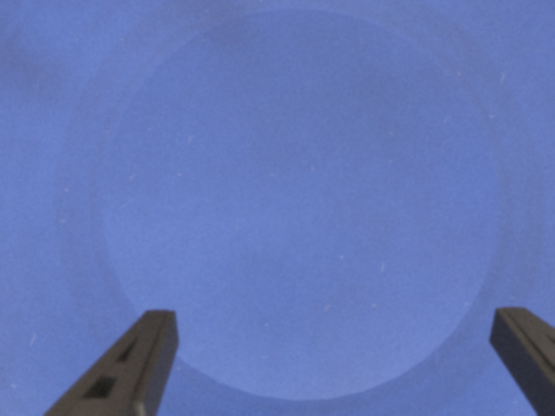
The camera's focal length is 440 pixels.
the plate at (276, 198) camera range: 6 inches
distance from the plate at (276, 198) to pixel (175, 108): 2 inches
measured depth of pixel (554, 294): 6 inches
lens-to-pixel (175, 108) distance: 6 inches
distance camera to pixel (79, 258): 6 inches
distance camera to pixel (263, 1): 6 inches
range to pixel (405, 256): 6 inches
